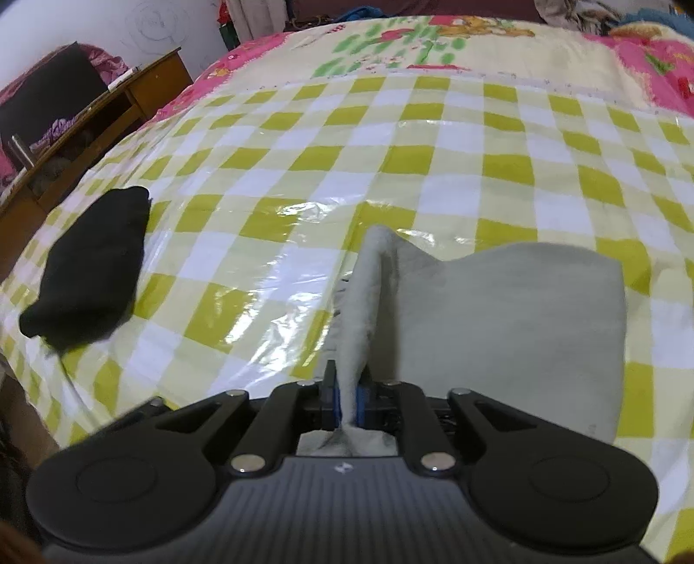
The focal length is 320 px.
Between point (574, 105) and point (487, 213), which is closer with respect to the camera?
point (487, 213)

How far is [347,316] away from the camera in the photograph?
0.548 feet

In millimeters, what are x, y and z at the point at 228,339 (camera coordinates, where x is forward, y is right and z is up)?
(252, -91, -41)

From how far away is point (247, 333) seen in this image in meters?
0.250

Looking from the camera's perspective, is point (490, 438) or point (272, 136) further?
point (272, 136)

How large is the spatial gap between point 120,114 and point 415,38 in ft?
4.383

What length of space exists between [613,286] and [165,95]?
1749 millimetres

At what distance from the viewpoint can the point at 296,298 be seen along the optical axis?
10.17 inches

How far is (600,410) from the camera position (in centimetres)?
13.7

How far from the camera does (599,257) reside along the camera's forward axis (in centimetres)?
18.5

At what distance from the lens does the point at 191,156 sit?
46.8 centimetres

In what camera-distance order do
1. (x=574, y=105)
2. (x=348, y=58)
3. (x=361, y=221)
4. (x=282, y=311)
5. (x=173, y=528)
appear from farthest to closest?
(x=348, y=58) > (x=574, y=105) > (x=361, y=221) > (x=282, y=311) > (x=173, y=528)

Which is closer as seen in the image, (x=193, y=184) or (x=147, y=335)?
(x=147, y=335)

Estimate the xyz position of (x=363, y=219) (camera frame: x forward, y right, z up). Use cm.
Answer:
(29.2, 2.0, 6.4)

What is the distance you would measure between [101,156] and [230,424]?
1492mm

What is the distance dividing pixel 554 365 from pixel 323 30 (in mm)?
1233

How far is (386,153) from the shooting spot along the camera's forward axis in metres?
0.349

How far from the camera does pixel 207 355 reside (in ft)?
0.812

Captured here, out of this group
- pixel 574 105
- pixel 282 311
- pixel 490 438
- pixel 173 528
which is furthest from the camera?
pixel 574 105

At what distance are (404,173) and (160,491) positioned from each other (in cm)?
33.4

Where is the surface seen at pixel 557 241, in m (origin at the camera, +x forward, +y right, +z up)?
(0.229, 0.183, 0.040)

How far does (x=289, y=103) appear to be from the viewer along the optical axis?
51.3cm

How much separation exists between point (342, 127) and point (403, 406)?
41.3 cm
